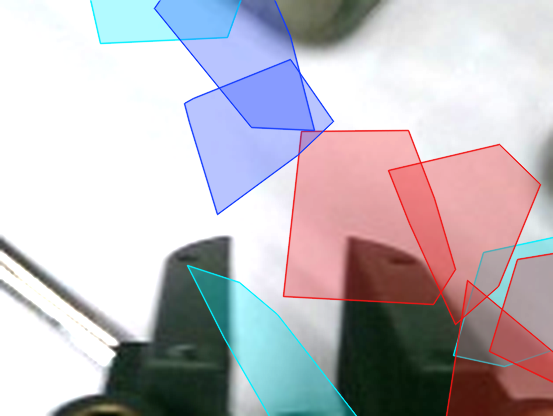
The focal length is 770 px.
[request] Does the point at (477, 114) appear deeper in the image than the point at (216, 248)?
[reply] Yes.
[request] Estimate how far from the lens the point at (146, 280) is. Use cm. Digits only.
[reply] 12.6
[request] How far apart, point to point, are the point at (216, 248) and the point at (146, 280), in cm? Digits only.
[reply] 3.0
